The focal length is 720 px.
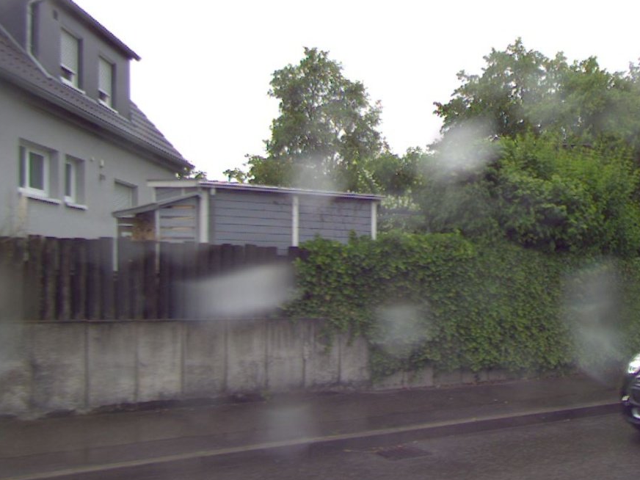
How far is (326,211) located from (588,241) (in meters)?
4.67

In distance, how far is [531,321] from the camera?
10.4 meters

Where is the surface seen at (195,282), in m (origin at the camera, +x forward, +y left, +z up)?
(8.45, 1.39, -0.48)

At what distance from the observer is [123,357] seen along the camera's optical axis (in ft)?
25.7

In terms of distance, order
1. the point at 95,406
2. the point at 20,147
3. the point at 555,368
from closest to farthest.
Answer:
1. the point at 95,406
2. the point at 555,368
3. the point at 20,147

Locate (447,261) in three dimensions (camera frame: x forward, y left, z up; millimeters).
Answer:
(9636, -1727, -282)

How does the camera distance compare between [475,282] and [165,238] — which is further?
[475,282]

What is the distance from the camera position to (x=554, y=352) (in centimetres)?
1067

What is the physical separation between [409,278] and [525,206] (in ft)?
7.87

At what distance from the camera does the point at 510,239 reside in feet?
34.2

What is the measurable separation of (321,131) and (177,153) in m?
16.0

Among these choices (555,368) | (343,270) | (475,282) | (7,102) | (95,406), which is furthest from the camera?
(7,102)

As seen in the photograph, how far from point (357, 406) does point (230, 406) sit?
1.73 m

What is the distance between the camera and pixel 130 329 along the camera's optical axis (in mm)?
7865

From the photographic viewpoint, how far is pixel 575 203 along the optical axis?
1087 centimetres

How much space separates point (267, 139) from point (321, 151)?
3180 mm

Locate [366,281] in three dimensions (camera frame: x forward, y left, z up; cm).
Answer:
(928, -62, -52)

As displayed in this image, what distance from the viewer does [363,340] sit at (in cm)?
923

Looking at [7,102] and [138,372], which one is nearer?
[138,372]

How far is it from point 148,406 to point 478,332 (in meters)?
4.53

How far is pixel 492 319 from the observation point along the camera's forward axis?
32.9ft

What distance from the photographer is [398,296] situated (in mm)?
9314

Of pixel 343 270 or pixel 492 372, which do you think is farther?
pixel 492 372
